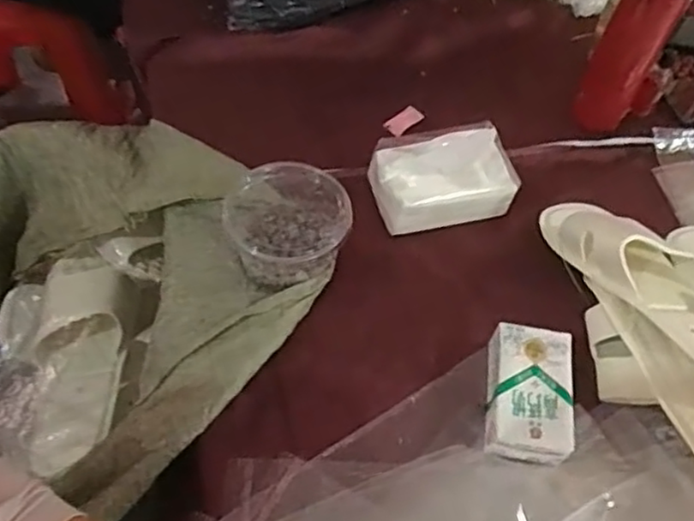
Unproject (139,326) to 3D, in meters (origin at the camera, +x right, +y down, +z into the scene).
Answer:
(-0.224, 0.071, 0.702)

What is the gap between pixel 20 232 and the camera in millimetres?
822

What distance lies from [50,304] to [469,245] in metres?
0.461

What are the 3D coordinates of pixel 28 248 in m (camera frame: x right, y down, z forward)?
(-0.393, -0.015, 0.802)

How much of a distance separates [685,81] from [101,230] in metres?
0.727

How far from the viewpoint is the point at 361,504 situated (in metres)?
0.504

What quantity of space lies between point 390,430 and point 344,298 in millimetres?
146

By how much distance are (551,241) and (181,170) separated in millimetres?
390

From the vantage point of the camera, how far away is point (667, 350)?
1.809 ft

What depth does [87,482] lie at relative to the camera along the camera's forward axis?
544 mm

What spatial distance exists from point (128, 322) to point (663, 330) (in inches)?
20.84

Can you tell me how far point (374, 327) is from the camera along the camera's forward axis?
62.1 cm

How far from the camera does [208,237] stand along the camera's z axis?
2.139ft

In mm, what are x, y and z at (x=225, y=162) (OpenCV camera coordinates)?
(-125, -101, 668)

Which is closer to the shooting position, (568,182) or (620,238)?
(620,238)

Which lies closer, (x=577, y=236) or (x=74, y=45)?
(x=577, y=236)

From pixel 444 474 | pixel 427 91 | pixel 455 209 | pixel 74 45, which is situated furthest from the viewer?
pixel 74 45

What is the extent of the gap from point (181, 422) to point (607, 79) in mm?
598

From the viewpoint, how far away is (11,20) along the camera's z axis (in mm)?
1126

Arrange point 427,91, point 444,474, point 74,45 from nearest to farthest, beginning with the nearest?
point 444,474 → point 427,91 → point 74,45

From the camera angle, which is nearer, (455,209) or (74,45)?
(455,209)

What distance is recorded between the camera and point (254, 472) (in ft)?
1.704

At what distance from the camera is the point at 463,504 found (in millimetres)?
511
